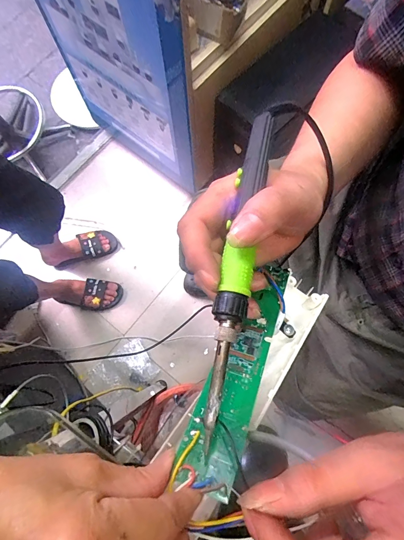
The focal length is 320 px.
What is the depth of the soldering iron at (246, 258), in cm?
19.5
